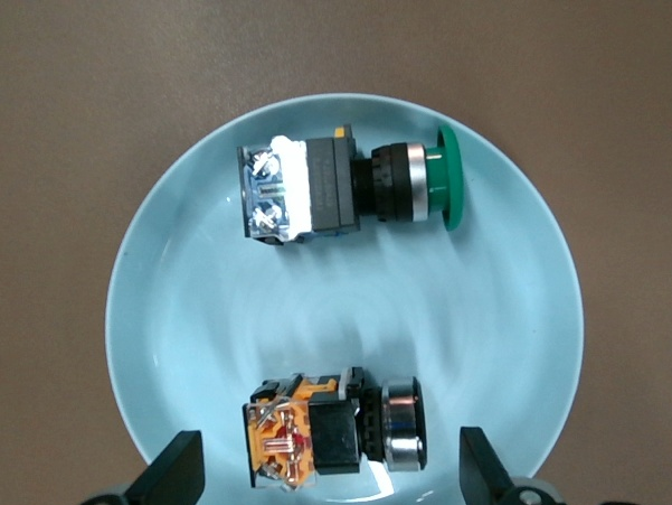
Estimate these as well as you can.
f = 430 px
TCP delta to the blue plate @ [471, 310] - 2 inches right; 2 inches up; 1 inch forward
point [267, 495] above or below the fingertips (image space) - below
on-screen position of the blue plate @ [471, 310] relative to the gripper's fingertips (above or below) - above
